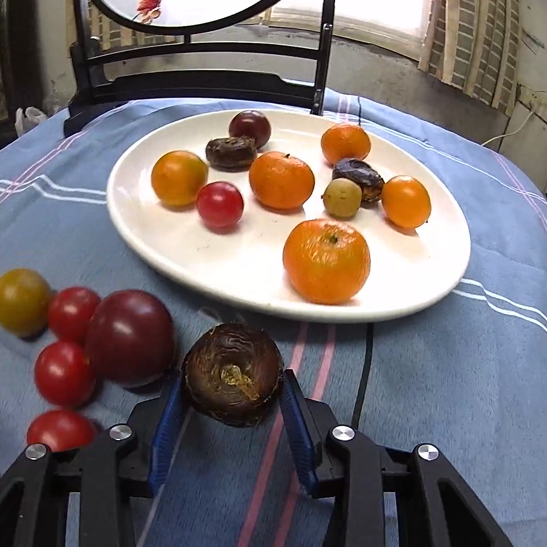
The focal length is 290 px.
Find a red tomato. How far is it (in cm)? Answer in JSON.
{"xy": [63, 375], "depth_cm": 10.4}
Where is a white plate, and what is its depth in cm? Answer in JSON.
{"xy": [417, 268], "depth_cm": 15.7}
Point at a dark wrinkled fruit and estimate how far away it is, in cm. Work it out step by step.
Position in the image: (232, 369)
Endpoints: (212, 417), (253, 328)
Span in pixels = √((253 − 212)² + (417 − 328)²) = 98 px
True span ≈ 4.0 cm
Distance = focal length × true span ÷ span in pixels = 290 × 4.0 ÷ 98 = 11.8 cm
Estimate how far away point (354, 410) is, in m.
0.117
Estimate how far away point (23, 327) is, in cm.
12.5
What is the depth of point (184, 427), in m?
0.115
